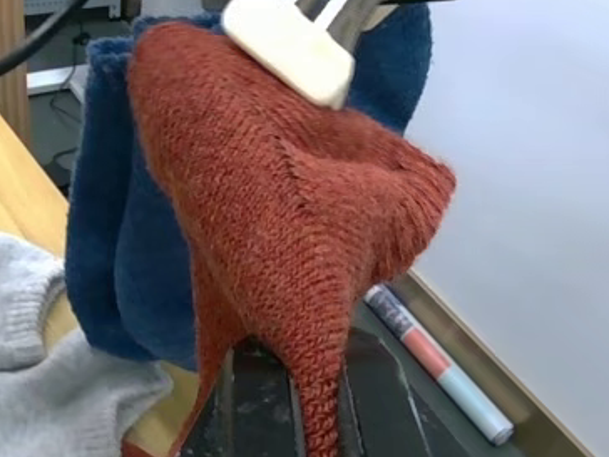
the point at [315, 436] z-depth:
7.1 centimeters
farther of the point at [298, 256] and the point at [61, 449]:
The point at [61, 449]
camera distance difference the point at [2, 12] vs the point at [151, 148]:
34.2 centimeters
